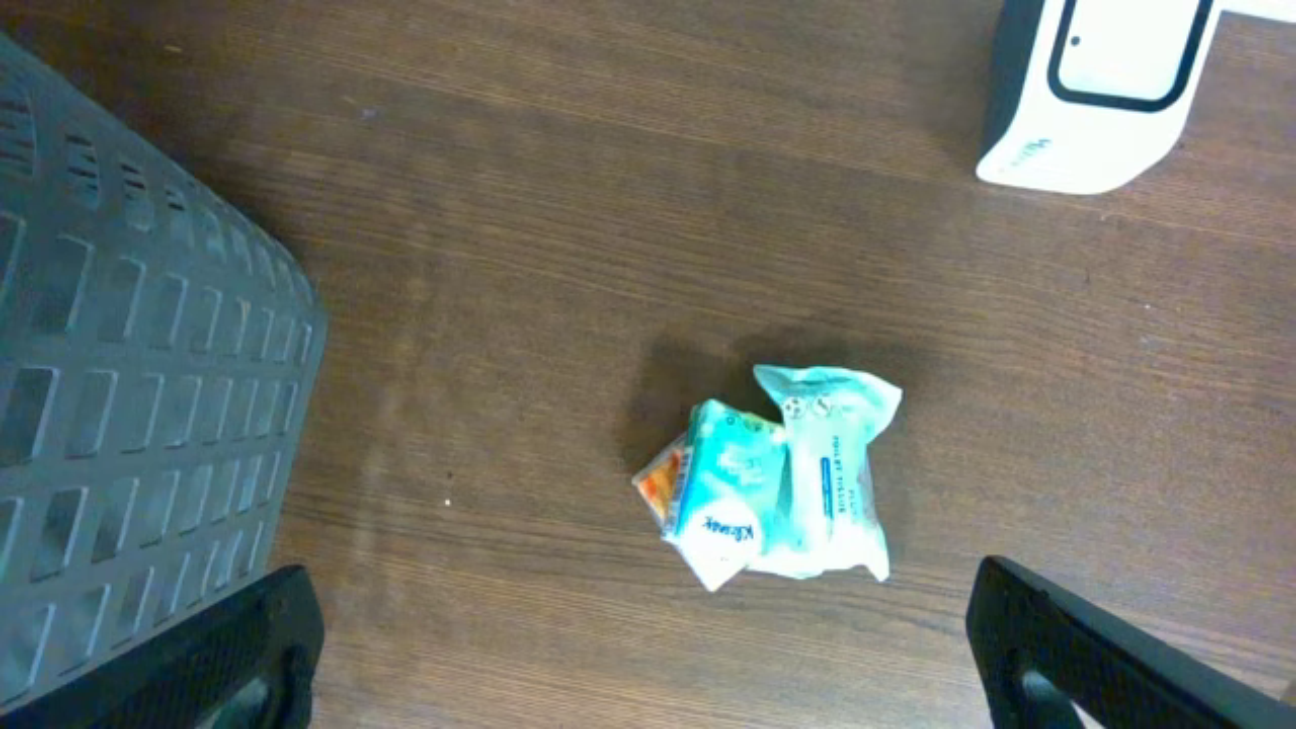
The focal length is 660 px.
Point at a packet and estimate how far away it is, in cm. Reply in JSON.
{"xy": [839, 403], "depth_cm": 35.1}
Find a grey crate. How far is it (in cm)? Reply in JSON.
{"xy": [165, 320], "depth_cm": 22.9}
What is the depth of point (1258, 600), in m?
0.389
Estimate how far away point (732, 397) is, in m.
0.392
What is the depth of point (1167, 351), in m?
0.400
